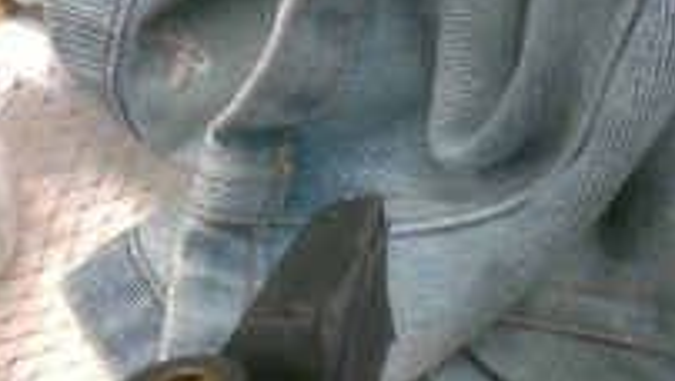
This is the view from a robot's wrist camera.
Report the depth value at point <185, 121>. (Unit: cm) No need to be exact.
Roughly 14 centimetres
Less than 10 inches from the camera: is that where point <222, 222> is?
Yes
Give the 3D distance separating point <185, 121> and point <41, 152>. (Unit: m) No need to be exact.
Roughly 0.06 metres
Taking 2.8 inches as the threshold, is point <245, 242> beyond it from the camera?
Yes
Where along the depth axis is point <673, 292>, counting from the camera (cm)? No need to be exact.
Roughly 10 centimetres
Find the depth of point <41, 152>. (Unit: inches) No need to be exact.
Roughly 7 inches
